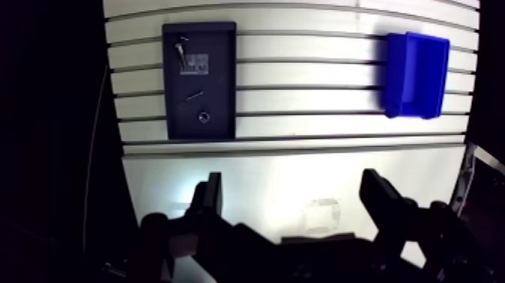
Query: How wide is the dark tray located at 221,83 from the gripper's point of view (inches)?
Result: Around 5.0 in across.
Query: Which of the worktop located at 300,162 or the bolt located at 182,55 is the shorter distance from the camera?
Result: The bolt, by the look of it.
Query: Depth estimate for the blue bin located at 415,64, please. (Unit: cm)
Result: Estimated at 49.3 cm.
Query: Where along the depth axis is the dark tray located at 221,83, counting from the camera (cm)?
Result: About 50.6 cm from the camera.
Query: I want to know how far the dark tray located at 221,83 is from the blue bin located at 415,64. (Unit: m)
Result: The distance is about 0.395 m.
